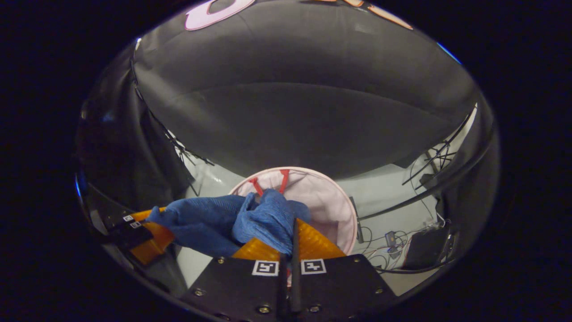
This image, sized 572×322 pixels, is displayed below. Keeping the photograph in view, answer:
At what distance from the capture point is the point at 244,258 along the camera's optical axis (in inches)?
2.69

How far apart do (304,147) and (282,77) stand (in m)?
0.31

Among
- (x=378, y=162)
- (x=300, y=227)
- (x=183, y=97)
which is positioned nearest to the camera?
(x=300, y=227)

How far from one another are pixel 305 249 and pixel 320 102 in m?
0.38

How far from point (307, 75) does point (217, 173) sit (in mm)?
917

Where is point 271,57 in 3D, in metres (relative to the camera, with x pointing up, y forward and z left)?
(0.296, 0.253, 0.039)

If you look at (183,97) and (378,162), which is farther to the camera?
(378,162)

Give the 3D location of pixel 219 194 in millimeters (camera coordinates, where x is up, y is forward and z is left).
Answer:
(-226, 842, 449)

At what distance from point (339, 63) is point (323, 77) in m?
0.07

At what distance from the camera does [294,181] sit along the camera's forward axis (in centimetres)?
40.8

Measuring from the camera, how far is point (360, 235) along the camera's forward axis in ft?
1.99

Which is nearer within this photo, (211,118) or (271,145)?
(211,118)

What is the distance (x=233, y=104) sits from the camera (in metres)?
0.39

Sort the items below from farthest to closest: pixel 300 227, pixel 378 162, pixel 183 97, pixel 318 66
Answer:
1. pixel 378 162
2. pixel 183 97
3. pixel 318 66
4. pixel 300 227

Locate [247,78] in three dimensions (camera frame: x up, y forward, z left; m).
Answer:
(0.263, 0.310, 0.108)

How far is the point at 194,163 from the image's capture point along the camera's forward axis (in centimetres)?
96.9

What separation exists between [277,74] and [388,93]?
0.998ft

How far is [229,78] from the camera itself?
1.007 feet

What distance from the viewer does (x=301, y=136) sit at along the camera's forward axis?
484mm

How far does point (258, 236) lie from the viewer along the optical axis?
0.334 ft

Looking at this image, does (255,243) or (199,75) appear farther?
(199,75)

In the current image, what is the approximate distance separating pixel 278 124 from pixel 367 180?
29.87 inches

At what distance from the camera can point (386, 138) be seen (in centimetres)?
41.9
